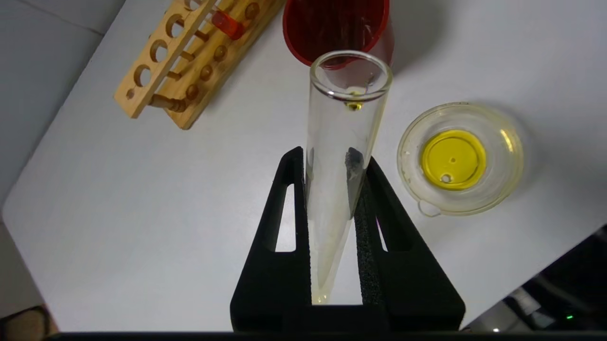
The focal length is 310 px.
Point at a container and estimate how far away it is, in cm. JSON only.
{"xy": [505, 142], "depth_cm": 25.4}
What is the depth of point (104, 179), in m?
0.445
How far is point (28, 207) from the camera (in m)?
0.517
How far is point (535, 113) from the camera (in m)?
0.250
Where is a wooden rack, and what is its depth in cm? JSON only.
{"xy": [161, 71], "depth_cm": 29.1}
